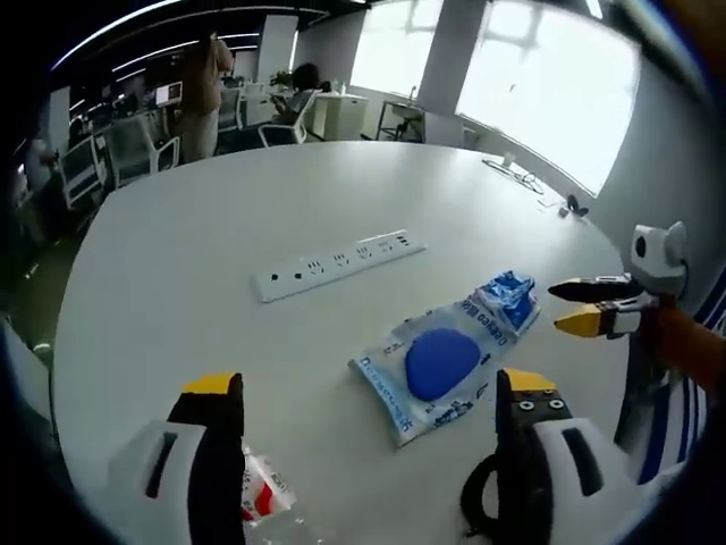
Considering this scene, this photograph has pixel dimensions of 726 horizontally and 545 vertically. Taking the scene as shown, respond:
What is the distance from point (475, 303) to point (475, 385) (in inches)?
4.80

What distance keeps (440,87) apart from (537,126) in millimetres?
1222

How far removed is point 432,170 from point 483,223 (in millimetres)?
303

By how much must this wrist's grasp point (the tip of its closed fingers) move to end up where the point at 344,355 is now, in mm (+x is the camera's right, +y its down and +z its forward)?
(-26, 45, 130)

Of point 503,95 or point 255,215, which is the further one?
point 503,95

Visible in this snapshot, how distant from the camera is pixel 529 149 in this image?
1677 millimetres

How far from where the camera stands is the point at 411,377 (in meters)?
0.237

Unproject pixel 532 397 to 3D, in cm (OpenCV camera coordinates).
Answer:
(6.8, 5.3, 7.2)

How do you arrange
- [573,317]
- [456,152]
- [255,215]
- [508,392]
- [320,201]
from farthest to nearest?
1. [456,152]
2. [320,201]
3. [255,215]
4. [573,317]
5. [508,392]

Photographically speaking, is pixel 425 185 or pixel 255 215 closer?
pixel 255 215

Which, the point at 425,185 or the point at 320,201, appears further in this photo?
the point at 425,185

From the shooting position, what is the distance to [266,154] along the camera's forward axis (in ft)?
2.025

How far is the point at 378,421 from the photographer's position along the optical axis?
0.208m

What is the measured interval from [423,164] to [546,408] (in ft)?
2.801

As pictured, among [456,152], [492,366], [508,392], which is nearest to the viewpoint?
[508,392]

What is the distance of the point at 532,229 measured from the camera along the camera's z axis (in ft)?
2.039

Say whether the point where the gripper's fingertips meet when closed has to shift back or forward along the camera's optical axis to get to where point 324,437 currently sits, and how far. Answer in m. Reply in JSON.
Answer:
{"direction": "forward", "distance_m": 0.062}

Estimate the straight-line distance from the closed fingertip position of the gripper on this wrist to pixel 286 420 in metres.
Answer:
0.140

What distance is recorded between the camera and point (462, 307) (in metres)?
0.323

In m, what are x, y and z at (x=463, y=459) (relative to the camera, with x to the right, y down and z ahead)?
(0.101, 0.203, 0.183)

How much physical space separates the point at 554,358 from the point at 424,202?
1.453 ft

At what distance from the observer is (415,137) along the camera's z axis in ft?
8.349

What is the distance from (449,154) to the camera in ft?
3.306

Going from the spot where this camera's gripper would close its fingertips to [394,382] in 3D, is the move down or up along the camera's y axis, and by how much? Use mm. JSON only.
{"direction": "down", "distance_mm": 67}

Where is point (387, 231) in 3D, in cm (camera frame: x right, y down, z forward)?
(3.2, -7.3, 43.7)

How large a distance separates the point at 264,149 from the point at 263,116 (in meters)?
2.147

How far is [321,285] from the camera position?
31.9 cm
